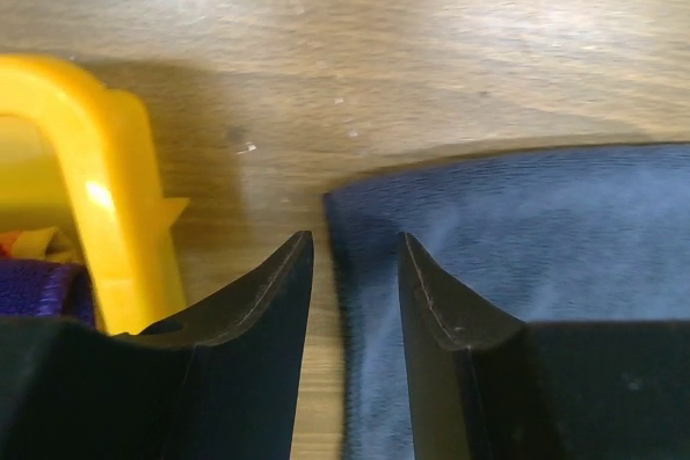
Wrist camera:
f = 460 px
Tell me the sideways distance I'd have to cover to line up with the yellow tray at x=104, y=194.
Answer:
left by 5.1 centimetres
